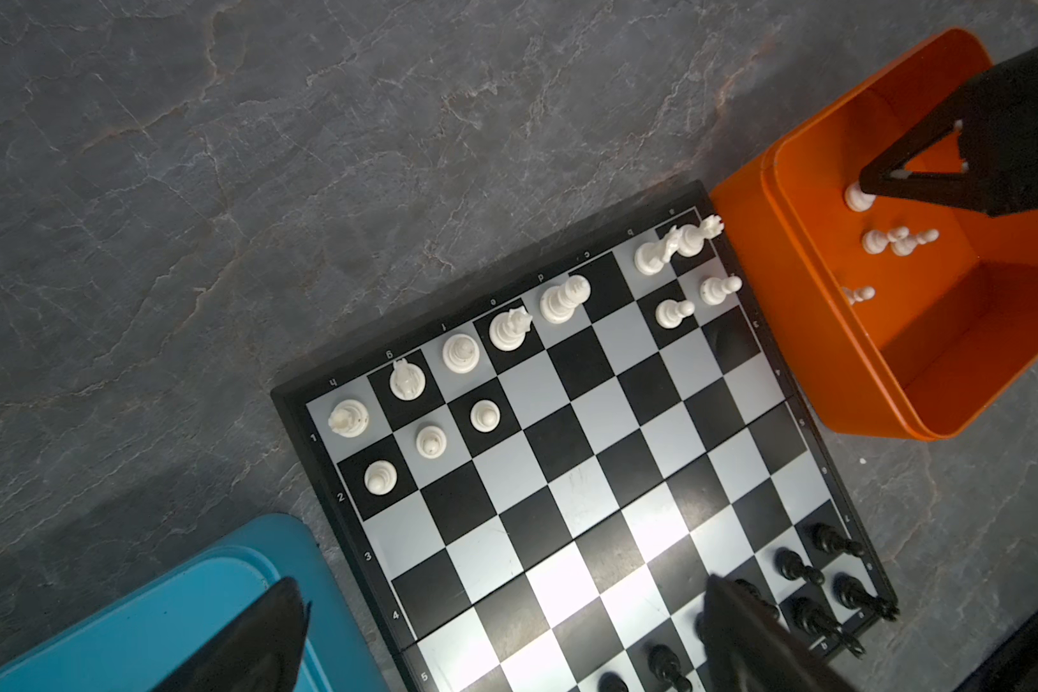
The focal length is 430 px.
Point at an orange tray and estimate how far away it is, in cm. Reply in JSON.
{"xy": [958, 293], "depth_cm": 31.8}
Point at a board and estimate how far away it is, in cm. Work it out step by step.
Position in the image: (537, 551)
Opposite edges: (369, 605), (802, 401)
Size in pixels = sqrt((802 - 369)^2 + (605 - 401)^2) = 479 px
Physical size: about 27.9 cm
Depth = focal length * physical size / size in pixels = 430 * 27.9 / 479 = 25.0 cm
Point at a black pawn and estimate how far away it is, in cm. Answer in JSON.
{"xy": [852, 594], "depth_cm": 25.8}
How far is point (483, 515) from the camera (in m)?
0.232
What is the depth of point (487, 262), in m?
0.262
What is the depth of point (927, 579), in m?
0.296
